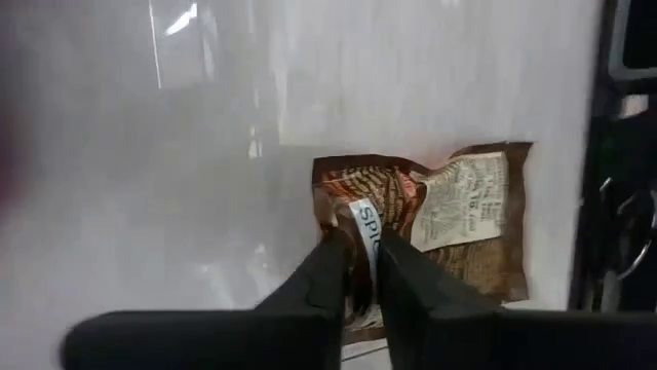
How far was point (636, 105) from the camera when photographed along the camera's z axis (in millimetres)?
167

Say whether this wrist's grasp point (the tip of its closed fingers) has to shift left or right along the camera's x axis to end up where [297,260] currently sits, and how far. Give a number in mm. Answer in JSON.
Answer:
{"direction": "left", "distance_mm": 24}

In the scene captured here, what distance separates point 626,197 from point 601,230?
0.02 meters

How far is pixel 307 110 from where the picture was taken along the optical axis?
0.12 m

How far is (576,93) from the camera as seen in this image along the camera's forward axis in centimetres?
17.5

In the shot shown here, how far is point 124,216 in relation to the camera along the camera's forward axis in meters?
0.11

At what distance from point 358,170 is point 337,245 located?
3.4cm

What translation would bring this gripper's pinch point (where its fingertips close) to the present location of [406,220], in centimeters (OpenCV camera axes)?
(1.7, -0.7, 1.2)

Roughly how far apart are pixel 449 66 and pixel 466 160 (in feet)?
0.14

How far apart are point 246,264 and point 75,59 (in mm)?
86

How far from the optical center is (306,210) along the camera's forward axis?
0.13 metres

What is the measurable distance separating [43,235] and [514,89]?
0.20 m

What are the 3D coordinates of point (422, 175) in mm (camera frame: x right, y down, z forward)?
(36, -5, 130)

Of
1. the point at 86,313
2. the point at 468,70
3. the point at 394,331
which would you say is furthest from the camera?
the point at 468,70

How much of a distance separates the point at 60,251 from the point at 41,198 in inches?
0.69

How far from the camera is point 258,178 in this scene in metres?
0.12

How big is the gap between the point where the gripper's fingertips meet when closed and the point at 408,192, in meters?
0.03

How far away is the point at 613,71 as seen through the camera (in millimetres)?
170

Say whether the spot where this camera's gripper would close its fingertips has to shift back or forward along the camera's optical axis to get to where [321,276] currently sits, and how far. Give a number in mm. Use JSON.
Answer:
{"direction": "back", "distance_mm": 39}

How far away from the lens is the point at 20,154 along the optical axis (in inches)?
3.83

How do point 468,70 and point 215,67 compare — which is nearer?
point 215,67

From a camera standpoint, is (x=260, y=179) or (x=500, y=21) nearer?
(x=260, y=179)

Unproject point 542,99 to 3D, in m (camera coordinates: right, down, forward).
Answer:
(0.108, -0.045, 0.167)

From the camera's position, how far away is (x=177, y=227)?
11.6 centimetres

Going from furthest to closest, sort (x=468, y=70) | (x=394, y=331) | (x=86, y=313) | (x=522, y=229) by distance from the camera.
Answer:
(x=522, y=229) → (x=468, y=70) → (x=86, y=313) → (x=394, y=331)

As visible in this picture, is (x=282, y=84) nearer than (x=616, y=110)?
Yes

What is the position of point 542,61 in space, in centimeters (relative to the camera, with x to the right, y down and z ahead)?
(10.5, -6.3, 16.3)
